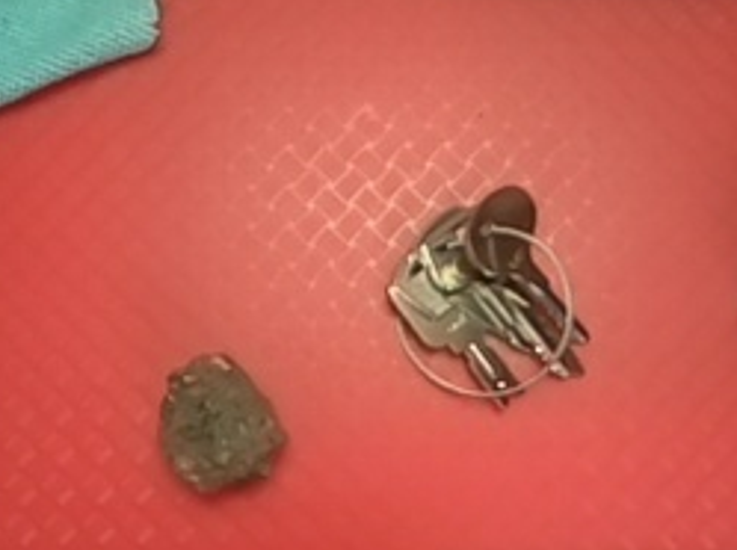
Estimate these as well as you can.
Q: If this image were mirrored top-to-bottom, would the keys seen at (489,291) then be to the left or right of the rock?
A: right
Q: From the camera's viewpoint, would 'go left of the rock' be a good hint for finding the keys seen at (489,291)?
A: no
